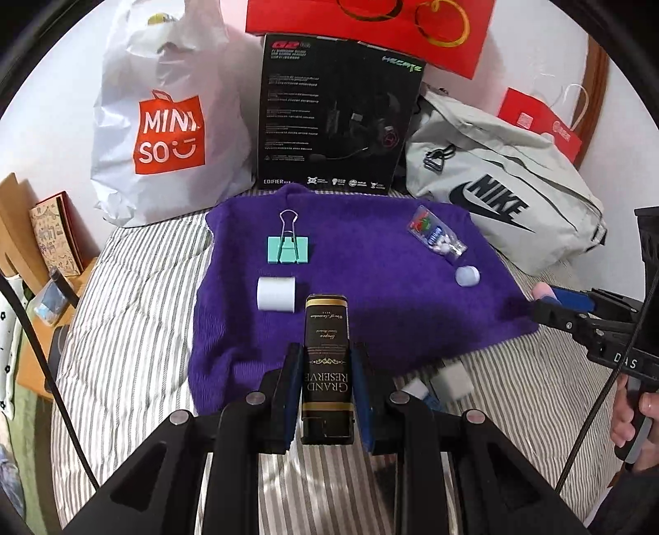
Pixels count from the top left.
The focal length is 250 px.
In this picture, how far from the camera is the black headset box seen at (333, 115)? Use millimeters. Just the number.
274
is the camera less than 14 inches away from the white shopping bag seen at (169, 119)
Yes
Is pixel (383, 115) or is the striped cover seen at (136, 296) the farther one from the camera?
pixel (383, 115)
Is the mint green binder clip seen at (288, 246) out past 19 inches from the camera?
No
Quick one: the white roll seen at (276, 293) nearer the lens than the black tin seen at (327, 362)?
No
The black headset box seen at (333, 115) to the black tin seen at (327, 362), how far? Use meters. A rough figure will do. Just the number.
0.30
